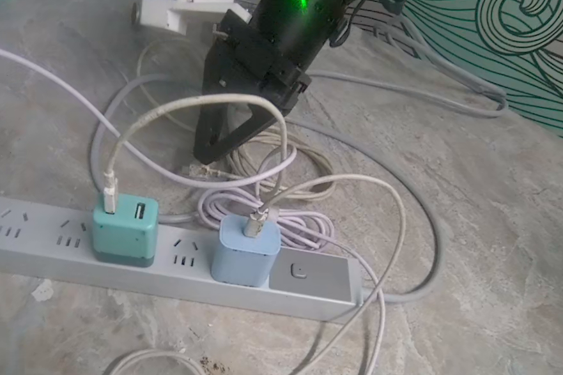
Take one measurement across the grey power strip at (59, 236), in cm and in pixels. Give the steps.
Real size ≈ 5.0 cm
Edges: (52, 278), (64, 208)
Size in pixels = √((64 − 52)² + (278 − 208)²) = 71 px
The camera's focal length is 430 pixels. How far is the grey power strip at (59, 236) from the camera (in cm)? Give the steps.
Depth = focal length × real size ÷ size in pixels = 430 × 5.0 ÷ 71 = 30.3 cm
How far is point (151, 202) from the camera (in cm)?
28.7
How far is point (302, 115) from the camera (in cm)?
49.1
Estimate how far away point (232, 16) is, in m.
0.30
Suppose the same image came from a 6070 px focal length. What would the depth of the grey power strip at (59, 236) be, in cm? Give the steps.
Depth = focal length × real size ÷ size in pixels = 6070 × 5.0 ÷ 71 = 427.5 cm
